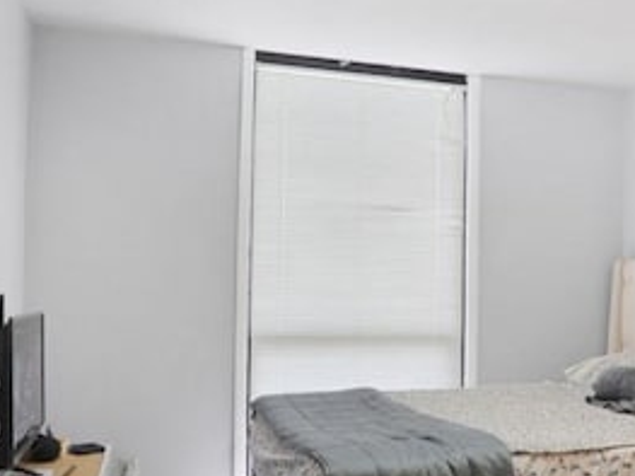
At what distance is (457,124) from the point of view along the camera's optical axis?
14.6 feet

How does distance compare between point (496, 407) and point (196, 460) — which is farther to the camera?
point (196, 460)

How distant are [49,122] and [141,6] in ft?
2.50

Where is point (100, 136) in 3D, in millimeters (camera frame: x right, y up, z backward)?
(-994, 474, -4010)

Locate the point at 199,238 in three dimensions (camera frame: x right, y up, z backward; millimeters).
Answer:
(-558, -6, -4069)

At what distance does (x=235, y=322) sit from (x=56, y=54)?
4.92 ft

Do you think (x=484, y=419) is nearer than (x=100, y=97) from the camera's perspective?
Yes

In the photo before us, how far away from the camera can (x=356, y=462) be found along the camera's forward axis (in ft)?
7.29

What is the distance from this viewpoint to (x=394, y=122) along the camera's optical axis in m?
4.38

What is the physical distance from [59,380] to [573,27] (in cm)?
290

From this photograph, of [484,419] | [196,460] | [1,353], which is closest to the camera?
[1,353]

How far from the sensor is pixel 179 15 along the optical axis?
370cm

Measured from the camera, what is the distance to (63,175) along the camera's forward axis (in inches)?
156

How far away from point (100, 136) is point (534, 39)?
2.12m

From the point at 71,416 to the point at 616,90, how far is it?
11.3ft

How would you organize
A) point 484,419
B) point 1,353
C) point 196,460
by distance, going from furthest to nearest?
1. point 196,460
2. point 484,419
3. point 1,353

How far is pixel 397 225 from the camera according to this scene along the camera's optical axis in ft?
14.3

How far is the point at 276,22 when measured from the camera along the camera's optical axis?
370 centimetres

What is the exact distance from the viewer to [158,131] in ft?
13.3

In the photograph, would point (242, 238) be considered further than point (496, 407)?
Yes

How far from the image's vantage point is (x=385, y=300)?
169 inches

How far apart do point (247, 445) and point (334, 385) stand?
1.78 ft

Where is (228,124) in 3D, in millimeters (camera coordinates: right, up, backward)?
(-420, 565, -4124)
